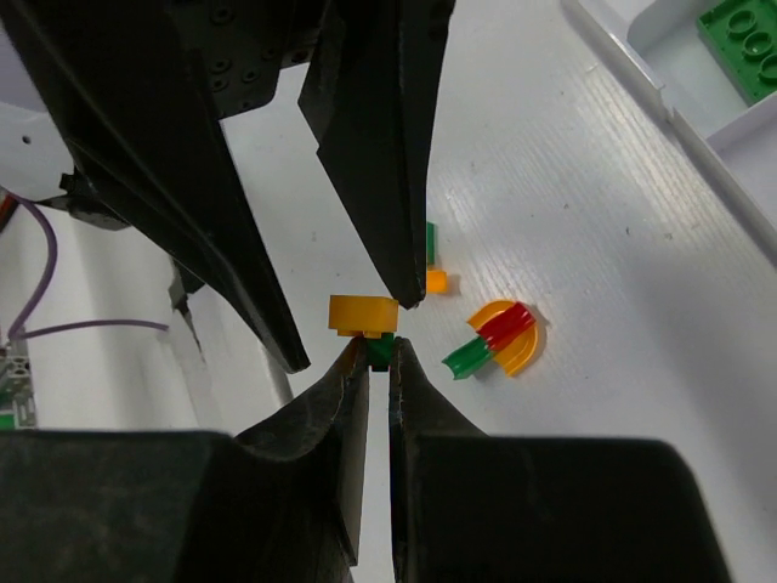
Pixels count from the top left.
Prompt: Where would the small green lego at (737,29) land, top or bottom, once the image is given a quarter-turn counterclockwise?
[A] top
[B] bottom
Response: [A]

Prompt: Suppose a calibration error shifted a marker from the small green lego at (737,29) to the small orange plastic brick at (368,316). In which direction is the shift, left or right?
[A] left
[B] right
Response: [A]

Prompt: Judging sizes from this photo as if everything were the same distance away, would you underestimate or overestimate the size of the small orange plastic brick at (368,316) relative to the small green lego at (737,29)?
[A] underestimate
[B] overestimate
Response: [B]

